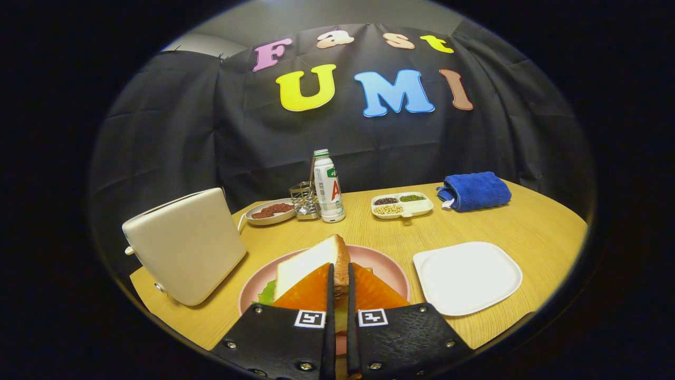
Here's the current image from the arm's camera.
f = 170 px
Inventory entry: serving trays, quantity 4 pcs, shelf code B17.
Taking depth into account, what's the distance between the pink plate at (385, 266) and the point at (414, 200) in mm? No need to be exact. Tell me briefly. Answer: Close to 315 millimetres.
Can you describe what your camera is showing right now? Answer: Your gripper is at a sandwich on a pink plate on a wooden table, with a bottle, a white appliance, dishes and a blue cloth around it, and colorful letters spelling "Fast UMI" on a black curtain behind.
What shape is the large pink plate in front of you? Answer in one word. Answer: Round
Which is closer: the point at (220, 116), the point at (361, 289)? Tell me briefly. Answer: The point at (361, 289) is nearer.
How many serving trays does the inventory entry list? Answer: The entry lists 4 pcs of serving trays.
Estimate the camera's range to the pink plate at (385, 266). Report lengths in mm. No need to be exact. Tell me briefly. Answer: About 215 millimetres from the camera.
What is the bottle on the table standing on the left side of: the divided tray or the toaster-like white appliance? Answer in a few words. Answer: The divided tray
